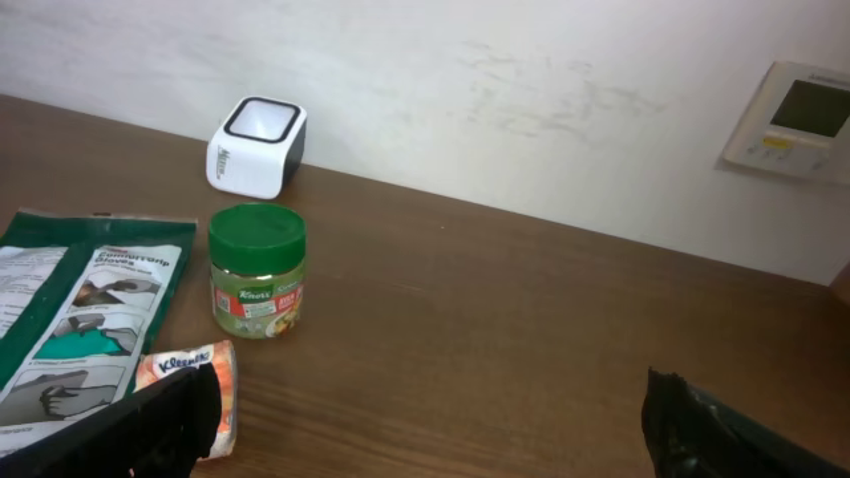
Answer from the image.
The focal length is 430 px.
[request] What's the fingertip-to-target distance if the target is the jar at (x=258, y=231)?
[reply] 24.0 cm
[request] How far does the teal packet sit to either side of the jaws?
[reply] left 25.9 cm
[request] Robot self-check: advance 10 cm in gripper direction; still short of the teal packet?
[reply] yes
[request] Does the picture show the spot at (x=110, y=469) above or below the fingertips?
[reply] below
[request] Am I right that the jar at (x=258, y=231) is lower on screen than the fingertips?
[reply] no
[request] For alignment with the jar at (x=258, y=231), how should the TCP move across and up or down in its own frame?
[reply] left 11.6 cm, then down 5.1 cm
